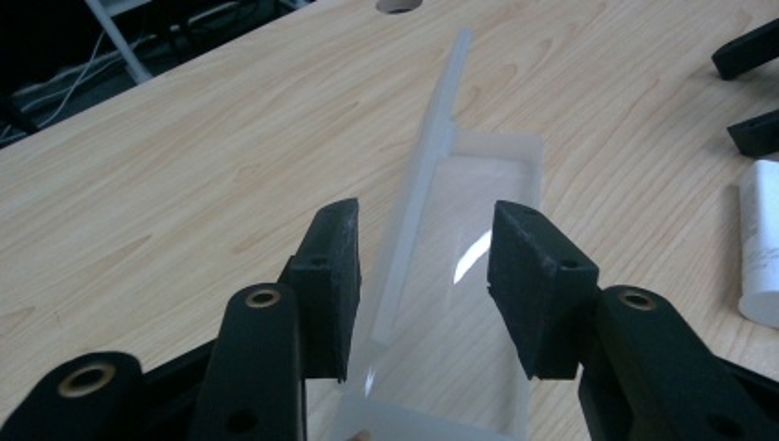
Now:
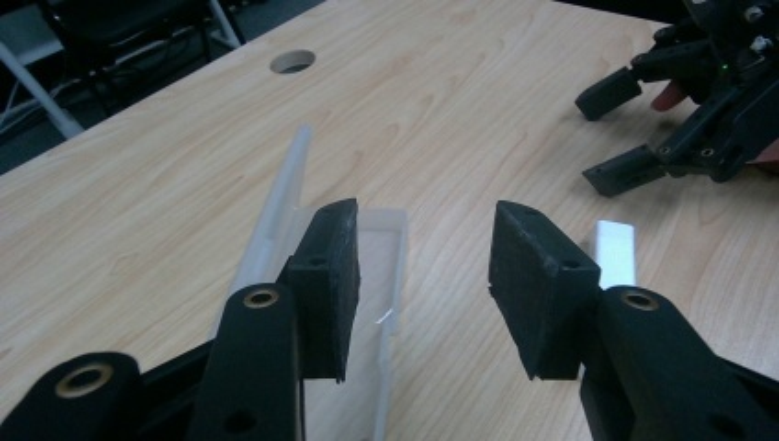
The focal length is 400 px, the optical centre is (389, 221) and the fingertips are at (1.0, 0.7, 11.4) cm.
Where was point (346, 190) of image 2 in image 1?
[465, 121]
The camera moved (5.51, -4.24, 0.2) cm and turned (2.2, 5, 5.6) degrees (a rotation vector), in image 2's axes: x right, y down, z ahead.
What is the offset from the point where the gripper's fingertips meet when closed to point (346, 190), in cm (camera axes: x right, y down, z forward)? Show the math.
In image 1: (465, 121)
Lens distortion: small
Without the rotation = (465, 121) rotated by (-2.2, -5, -5.6) degrees = (420, 133)
Shift in x = 420 − 346 = 74 px
Pixels from centre = 420 − 389 = 31 px
Depth = (focal length × move right − pixels from centre × move ahead) ÷ shift = (400 × 5.51 − 31 × 0.2) ÷ 74 = (2204 − 6.2) ÷ 74 = 2197.8 ÷ 74 = 29.7 cm
Right of the camera = (x − centre x) × depth ÷ focal length = (346 − 389) × 29.7 ÷ 400 = -3.2 cm
Down from the camera = (y − centre y) × depth ÷ focal length = (190 − 221) × 29.7 ÷ 400 = -2.3 cm
Offset = (right, down, depth) − fingertips = (-3.2, -2.3, 29.7) − (1.0, 0.7, 11.4) = (-4.2, -3.0, 18.3) cm
Between the fingers? no
